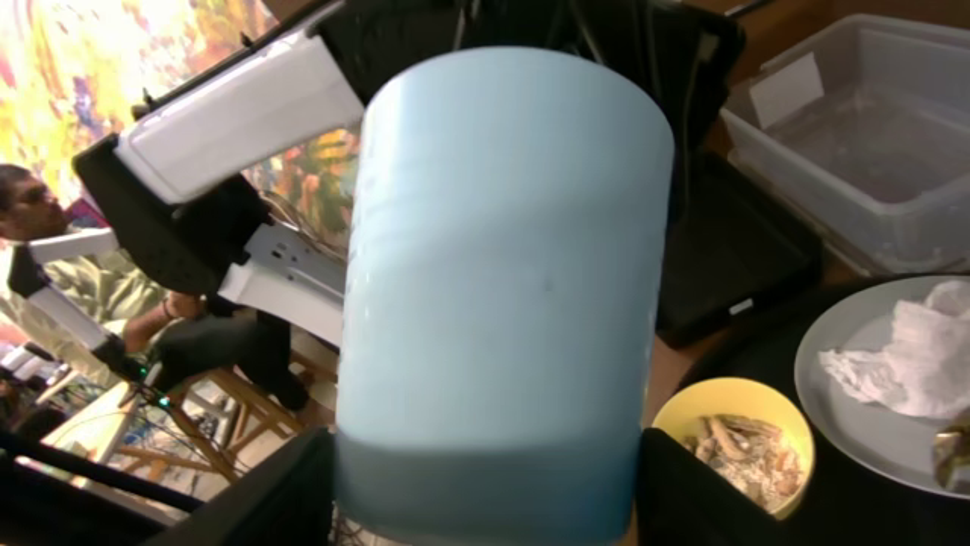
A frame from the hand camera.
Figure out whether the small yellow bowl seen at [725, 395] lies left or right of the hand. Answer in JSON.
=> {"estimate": "right"}
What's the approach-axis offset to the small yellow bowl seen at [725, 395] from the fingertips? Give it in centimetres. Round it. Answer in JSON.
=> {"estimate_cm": 27}
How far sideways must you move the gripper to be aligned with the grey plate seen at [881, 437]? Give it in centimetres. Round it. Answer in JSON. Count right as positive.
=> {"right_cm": 30}
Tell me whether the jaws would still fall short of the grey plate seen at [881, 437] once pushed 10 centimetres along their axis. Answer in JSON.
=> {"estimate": true}
